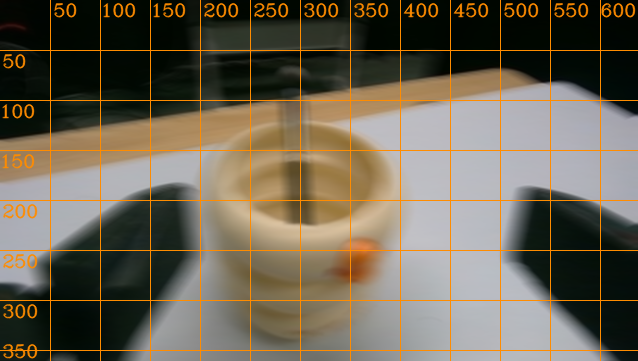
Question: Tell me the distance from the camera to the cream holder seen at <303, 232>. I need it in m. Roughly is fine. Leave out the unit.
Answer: 0.14

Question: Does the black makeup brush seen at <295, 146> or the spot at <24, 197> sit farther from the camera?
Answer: spot at <24, 197>

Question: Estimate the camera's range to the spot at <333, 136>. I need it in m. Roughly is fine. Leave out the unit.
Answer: 0.19

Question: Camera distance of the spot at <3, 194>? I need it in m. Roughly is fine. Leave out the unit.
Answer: 0.26

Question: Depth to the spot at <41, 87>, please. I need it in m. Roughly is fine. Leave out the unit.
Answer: 1.40

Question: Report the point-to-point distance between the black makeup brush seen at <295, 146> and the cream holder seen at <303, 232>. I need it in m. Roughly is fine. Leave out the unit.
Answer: 0.06

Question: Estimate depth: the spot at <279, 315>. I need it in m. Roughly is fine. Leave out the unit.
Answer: 0.18

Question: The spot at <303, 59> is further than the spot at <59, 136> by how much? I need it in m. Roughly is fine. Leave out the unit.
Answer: 1.77

